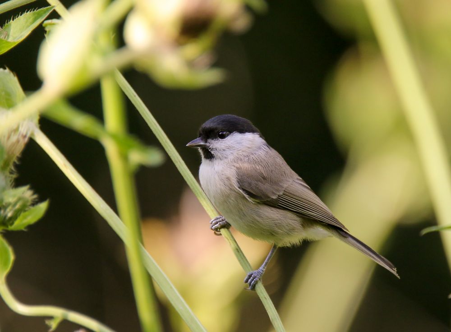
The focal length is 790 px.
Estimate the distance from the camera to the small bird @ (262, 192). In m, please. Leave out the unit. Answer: 0.231
